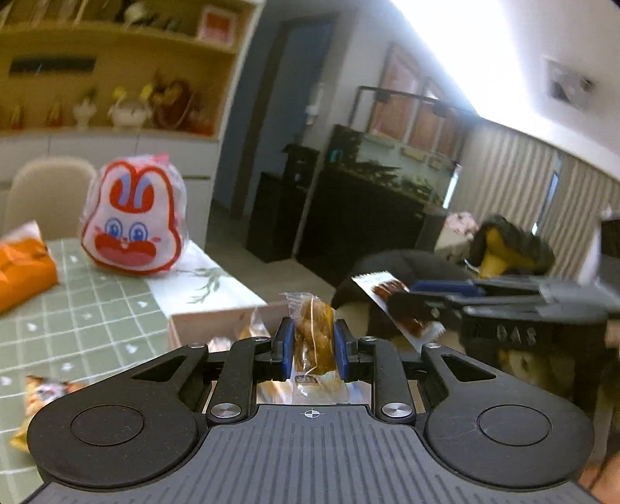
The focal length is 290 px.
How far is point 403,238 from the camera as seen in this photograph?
6.107 feet

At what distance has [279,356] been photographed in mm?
99

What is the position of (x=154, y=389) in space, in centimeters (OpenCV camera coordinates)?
(-4.0, 3.4, 6.1)

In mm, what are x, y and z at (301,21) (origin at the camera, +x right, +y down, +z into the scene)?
(-99, -2405, 2240)

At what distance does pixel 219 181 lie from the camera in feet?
10.425

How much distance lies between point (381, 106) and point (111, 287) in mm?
2697

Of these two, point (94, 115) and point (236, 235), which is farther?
point (236, 235)

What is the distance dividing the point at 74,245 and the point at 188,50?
1187mm

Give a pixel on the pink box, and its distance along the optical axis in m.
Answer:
(217, 324), 0.355 m

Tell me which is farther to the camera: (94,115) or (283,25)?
(283,25)

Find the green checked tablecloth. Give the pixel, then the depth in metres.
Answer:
(97, 318), 0.334 metres

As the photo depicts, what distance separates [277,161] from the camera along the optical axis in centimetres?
274.1

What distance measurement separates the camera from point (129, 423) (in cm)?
4.8

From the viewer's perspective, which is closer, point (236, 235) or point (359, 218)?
point (359, 218)

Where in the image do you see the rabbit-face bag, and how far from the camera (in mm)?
(134, 225), 427 mm

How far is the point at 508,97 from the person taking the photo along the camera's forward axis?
2403mm

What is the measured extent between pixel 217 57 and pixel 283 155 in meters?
1.459

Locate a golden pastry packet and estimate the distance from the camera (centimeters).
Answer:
[313, 341], 13.4 centimeters

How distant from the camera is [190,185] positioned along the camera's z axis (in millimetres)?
1303

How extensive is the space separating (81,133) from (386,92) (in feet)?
7.085

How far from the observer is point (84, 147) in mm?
856

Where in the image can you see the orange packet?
(23,268)
